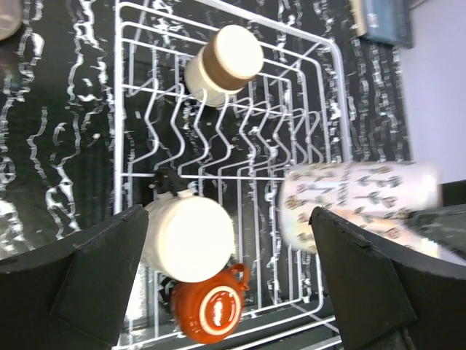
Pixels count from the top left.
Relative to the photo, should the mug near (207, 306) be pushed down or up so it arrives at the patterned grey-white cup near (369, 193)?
up
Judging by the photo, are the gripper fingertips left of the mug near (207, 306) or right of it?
right
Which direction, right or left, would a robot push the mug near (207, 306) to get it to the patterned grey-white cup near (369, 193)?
right
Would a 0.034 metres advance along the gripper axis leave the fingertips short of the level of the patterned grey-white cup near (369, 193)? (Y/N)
Y
